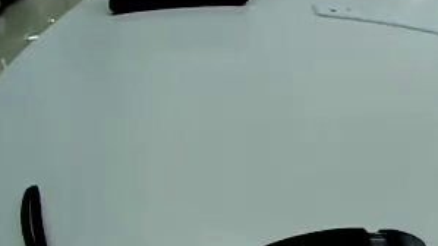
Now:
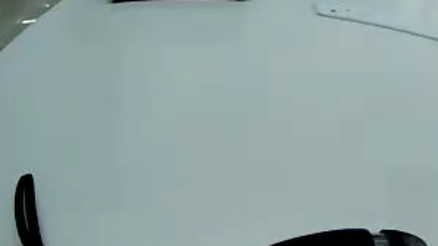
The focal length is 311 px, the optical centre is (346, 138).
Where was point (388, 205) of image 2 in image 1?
[395, 202]
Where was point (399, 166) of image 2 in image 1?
[404, 162]
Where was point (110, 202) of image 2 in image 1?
[116, 210]
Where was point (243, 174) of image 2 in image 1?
[247, 177]
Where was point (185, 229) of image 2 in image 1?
[190, 233]
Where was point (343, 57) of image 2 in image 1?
[345, 56]
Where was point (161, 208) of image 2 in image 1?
[166, 214]
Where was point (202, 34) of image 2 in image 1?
[204, 40]
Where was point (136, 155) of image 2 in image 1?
[141, 163]
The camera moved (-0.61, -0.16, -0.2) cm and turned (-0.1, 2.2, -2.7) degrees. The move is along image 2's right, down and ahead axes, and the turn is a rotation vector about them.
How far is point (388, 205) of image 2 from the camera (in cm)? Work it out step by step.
Same point in image 1: (395, 202)
Lens distortion: small
Without the rotation = (395, 202) rotated by (0.1, -2.2, 2.7) degrees = (380, 203)
Parallax in x = 380 - 388 = -8 px, too small to triangulate
Depth by eye ≈ 20.3 cm
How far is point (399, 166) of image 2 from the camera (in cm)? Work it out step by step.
Same point in image 1: (404, 162)
Lens distortion: small
Without the rotation = (404, 162) rotated by (0.1, -2.2, 2.7) degrees = (391, 164)
Parallax in x = 391 - 399 = -8 px, too small to triangulate
Depth by eye ≈ 23.5 cm
